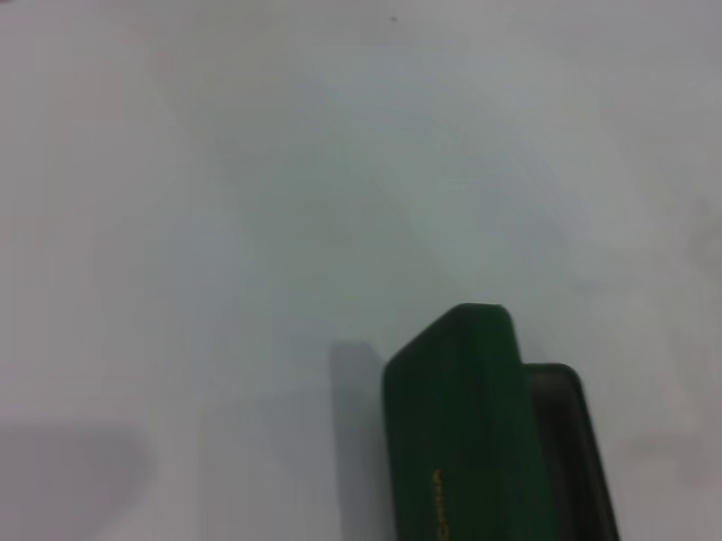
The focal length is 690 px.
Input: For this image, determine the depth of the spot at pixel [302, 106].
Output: 31.4 cm
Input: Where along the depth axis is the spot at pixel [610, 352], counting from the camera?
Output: 28.8 cm
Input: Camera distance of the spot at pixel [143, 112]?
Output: 29.7 cm
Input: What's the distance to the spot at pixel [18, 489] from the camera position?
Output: 22.3 cm
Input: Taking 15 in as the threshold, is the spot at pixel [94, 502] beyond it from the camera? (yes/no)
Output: No
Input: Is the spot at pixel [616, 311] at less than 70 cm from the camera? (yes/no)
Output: Yes
